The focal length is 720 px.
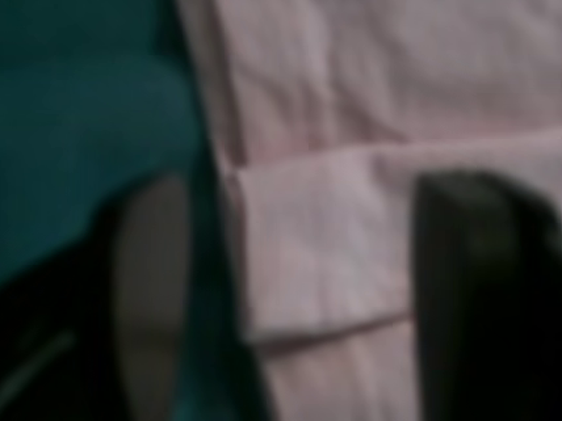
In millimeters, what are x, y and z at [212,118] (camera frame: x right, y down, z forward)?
(-18, -24, 197)

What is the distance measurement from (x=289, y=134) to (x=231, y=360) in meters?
0.06

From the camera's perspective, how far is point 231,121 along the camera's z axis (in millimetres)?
198

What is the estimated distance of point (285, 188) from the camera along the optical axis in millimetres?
189

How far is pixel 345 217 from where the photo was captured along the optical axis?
7.37 inches

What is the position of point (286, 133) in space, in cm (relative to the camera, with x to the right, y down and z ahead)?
(0.2, -2.1, 19.9)

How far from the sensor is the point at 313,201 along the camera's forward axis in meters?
0.19

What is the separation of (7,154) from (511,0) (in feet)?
0.49

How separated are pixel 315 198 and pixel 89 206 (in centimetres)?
5.8

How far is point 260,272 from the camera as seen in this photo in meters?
0.18

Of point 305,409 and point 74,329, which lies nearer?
point 74,329

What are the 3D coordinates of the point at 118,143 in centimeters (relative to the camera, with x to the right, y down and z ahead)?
(-4.2, -1.7, 19.3)

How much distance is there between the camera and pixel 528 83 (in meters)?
0.21

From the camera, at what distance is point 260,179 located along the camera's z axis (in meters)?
0.19

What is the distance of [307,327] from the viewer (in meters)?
0.18

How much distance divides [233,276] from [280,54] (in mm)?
63

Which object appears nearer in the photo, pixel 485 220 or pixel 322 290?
pixel 485 220

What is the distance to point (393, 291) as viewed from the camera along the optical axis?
18.5cm

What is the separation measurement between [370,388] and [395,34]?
10.1 centimetres
